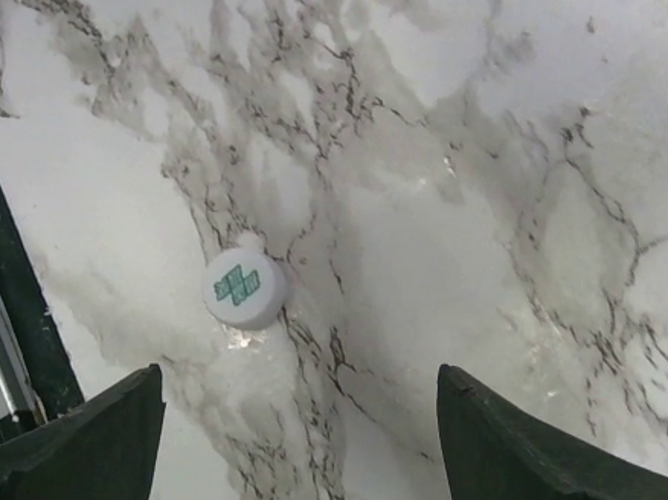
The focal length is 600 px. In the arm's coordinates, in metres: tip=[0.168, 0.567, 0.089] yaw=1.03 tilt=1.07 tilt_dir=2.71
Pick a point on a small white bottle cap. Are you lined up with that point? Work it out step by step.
Small white bottle cap: pixel (246, 285)
Where the gripper would land if it went straight down: (346, 395)
Gap right in the image ~ -0.034 m
Gap up in the image ~ 0.040 m
Image right, in the arm's axes = (cos(yaw), sin(yaw)) = (cos(1.03), sin(1.03)) = (0.515, 0.857)
Image up, in the arm's axes = (-sin(yaw), cos(yaw)) = (-0.857, 0.515)
Move = gap right * image right + gap up * image up = -0.034 * (0.515, 0.857) + 0.040 * (-0.857, 0.515) = (-0.052, -0.009) m
Goal = tip + move = (0.168, 0.567) + (-0.052, -0.009) = (0.116, 0.558) m
Distance to move = sqrt((-0.052)**2 + (-0.009)**2) = 0.053 m
Lined up (within 0.02 m)? 0.053 >= 0.02, so no
